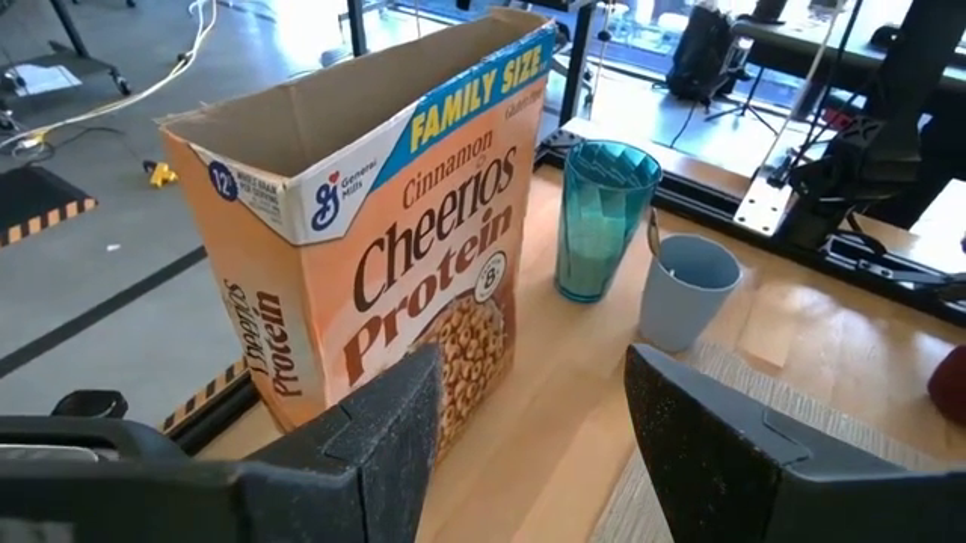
tool tip to the cup at pixel [612, 172], distance please
I need it in cm. No need to be exact. Spell it out.
Forty-two centimetres
